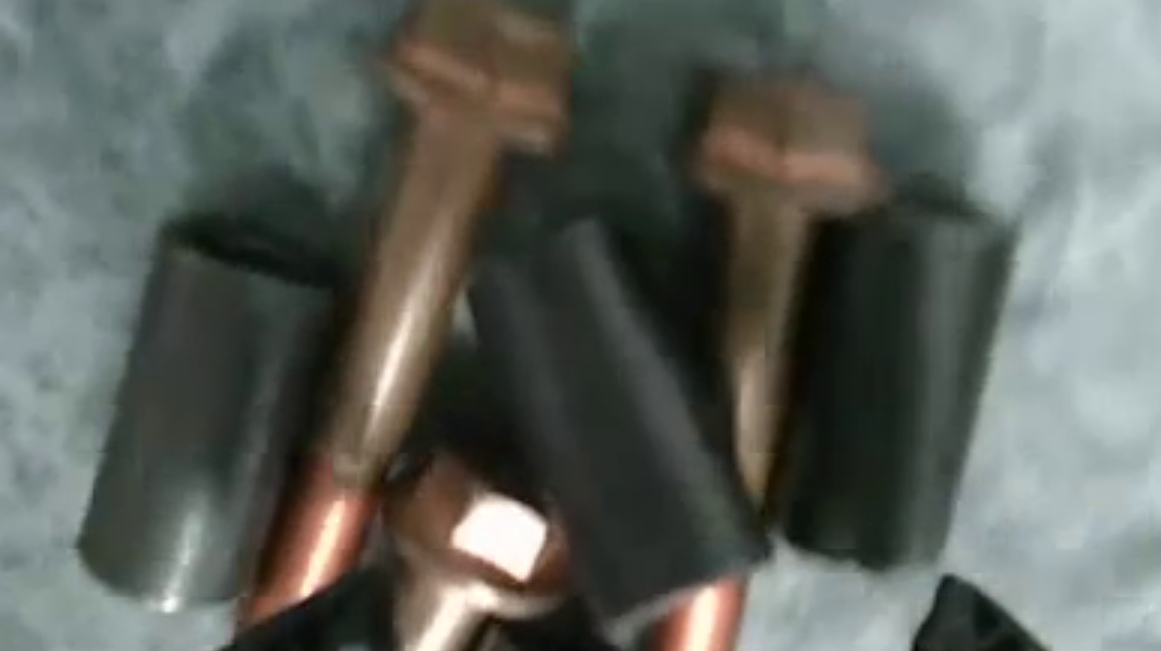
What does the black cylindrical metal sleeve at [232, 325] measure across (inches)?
approx. 0.7 in
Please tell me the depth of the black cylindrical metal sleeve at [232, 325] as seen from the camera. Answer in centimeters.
approx. 13.2 cm
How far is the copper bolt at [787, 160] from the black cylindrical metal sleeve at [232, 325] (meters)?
approx. 0.056 m
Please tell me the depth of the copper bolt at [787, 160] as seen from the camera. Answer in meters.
approx. 0.126 m
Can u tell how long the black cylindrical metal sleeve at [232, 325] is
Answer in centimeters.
approx. 3.9 cm
